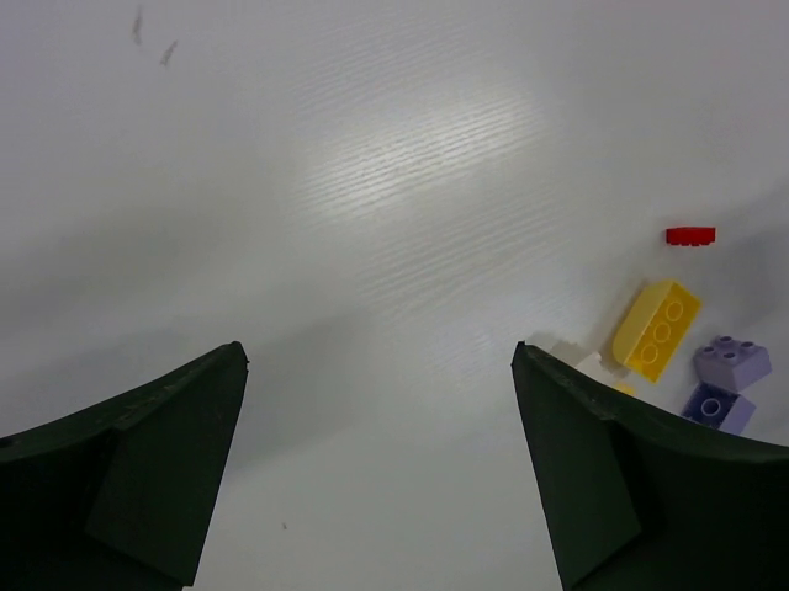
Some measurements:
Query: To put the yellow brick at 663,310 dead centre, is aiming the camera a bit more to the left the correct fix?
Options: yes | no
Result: no
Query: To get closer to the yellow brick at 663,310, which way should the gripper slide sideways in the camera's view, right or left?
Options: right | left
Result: right
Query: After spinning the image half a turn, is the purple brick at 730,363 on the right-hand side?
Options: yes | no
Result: no
